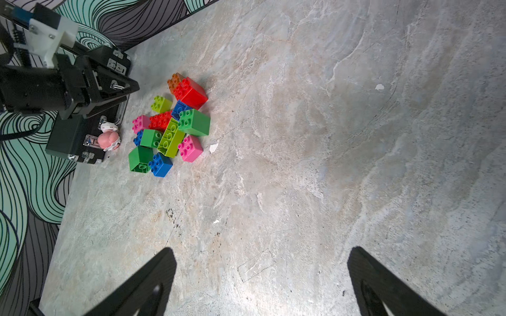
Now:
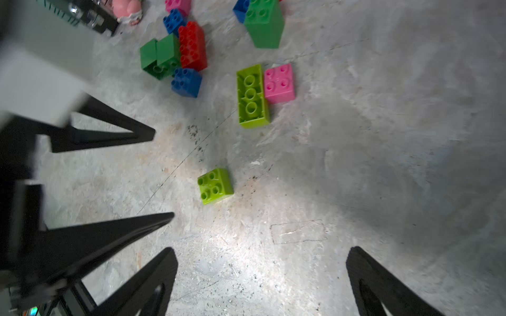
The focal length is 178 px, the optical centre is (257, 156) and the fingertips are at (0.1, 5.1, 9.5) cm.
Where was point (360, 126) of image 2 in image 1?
[271, 169]
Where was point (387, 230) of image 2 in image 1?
[309, 238]
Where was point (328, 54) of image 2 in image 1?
[240, 127]
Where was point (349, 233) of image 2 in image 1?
[287, 251]
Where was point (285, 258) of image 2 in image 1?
[253, 291]
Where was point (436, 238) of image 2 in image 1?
[338, 231]
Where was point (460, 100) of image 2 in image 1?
[320, 131]
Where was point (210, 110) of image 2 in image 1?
[178, 193]
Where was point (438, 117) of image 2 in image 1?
[312, 146]
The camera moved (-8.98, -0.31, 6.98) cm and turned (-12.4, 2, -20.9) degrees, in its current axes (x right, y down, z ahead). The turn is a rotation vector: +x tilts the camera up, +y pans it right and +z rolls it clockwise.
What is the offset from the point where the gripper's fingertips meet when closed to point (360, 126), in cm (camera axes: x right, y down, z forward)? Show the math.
Match in image 1: (271, 169)
Lens distortion: small
With the camera's turn undone = (271, 169) rotated by (12.4, -2, 20.9) degrees = (266, 134)
Parallax in x = 266 − 360 = -94 px
Pixels from centre = 266 − 257 = 9 px
Depth = (focal length × move right − pixels from centre × move ahead) ÷ parallax = (178 × (-8.98) − 9 × 6.98) ÷ (-94) = (-1598.44 − 62.82) ÷ (-94) = -1661.26 ÷ (-94) = 17.7 cm
Right of the camera ≈ 10.2 cm
Down from the camera ≈ -2.8 cm
From the fingertips = (right, down, depth) − fingertips = (10.2, -2.8, 17.7) − (0.1, 5.1, 9.5) = (10.1, -7.9, 8.2) cm
Between the fingers? no
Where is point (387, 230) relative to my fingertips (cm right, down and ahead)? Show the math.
Match in image 1: (309, 238)
Lens distortion: small
With the camera's turn undone = (309, 238) rotated by (12.4, -2, 20.9) degrees = (275, 206)
Parallax in x = 275 − 387 = -112 px
Pixels from centre = 275 − 257 = 18 px
Depth = (focal length × move right − pixels from centre × move ahead) ÷ parallax = (178 × (-8.98) − 18 × 6.98) ÷ (-112) = (-1598.44 − 125.64) ÷ (-112) = -1724.08 ÷ (-112) = 15.4 cm
Right of the camera ≈ 11.3 cm
Down from the camera ≈ 6.0 cm
From the fingertips = (right, down, depth) − fingertips = (11.3, 6.0, 15.4) − (0.1, 5.1, 9.5) = (11.2, 0.9, 5.9) cm
Between the fingers? no
